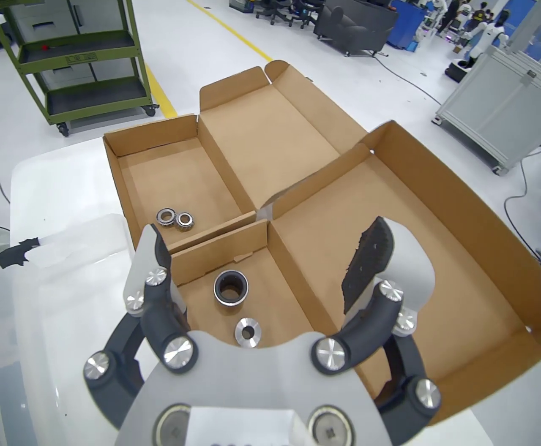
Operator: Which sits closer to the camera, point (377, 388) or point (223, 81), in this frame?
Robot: point (377, 388)
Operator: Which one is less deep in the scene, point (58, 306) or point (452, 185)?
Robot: point (452, 185)
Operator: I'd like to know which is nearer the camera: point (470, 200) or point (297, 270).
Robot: point (470, 200)
